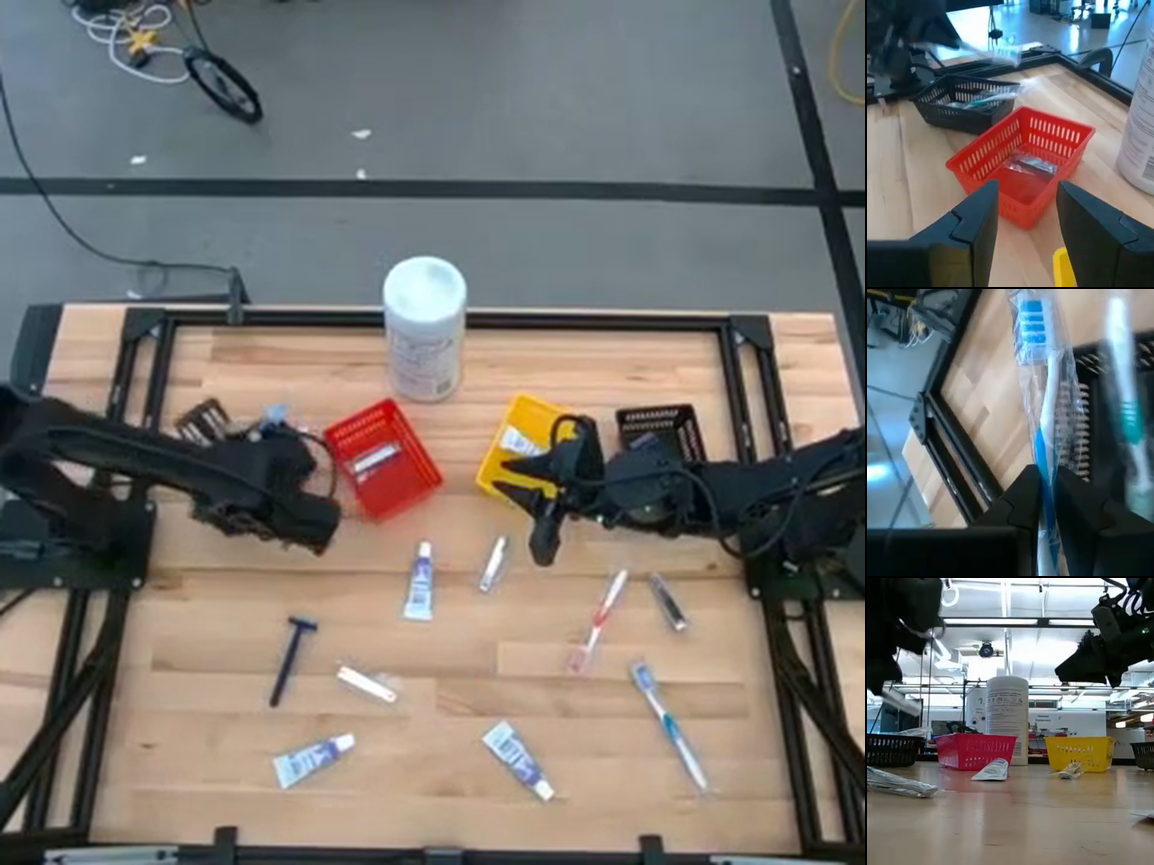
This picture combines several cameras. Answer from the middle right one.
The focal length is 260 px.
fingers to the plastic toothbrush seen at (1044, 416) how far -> 0.027 meters.
